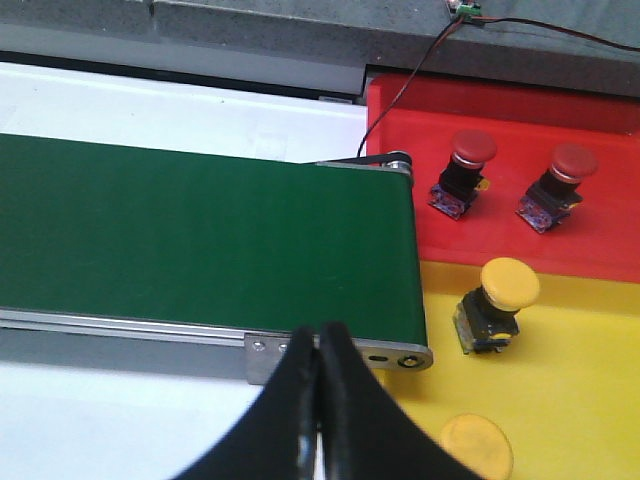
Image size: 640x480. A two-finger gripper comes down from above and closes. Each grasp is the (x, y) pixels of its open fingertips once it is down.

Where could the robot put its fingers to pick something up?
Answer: [[527, 168], [594, 199]]

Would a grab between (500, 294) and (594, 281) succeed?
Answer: No

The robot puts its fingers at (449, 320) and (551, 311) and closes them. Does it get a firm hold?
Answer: Yes

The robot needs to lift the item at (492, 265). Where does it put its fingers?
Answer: [[456, 282], [536, 331]]

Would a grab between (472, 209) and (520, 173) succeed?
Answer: No

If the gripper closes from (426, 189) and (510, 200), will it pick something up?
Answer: No

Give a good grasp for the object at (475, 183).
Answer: [[431, 158], [498, 181]]

